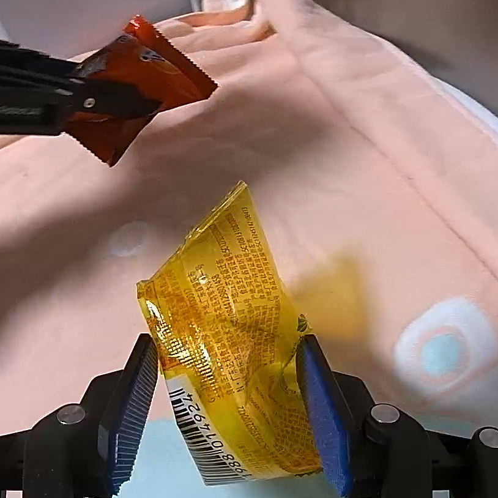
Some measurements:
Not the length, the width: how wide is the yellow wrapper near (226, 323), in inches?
Probably around 1.9 inches.

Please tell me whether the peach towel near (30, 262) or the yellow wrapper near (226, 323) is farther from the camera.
The peach towel is deeper.

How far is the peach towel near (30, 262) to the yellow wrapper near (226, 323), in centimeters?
~17.3 centimeters

